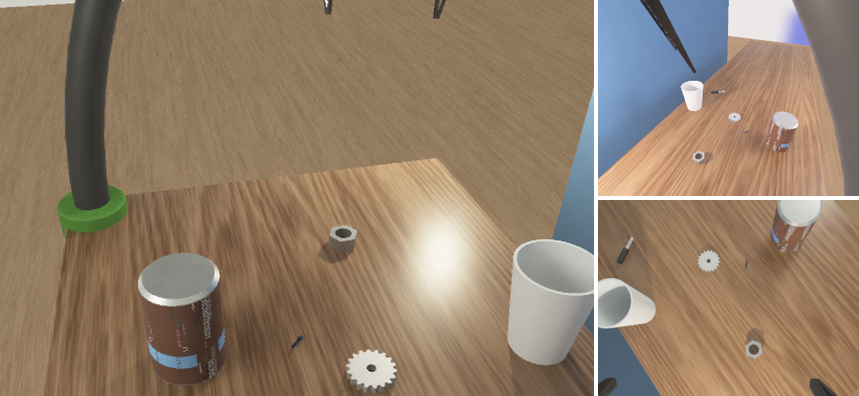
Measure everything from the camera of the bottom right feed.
1. The spot at 776,358 is how far from the camera?
0.378 m
2. Can you tell how far the spot at 815,206 is from the camera?
0.311 m
3. Estimate the camera's range to the nut located at 758,352.
0.368 m
4. How distant is the can located at 794,217 from the cup located at 616,304?
0.372 m
5. hey which is further back, the spot at 779,371 or the plug located at 624,252
The plug located at 624,252
6. How much more distant from the viewpoint is the gear located at 711,264 than the can located at 794,217?
0.109 m
7. Quick one: the spot at 674,238 nearer the lens than the cup located at 616,304?
No
8. How far into the scene is the spot at 723,248, counting from the camera?
0.434 m
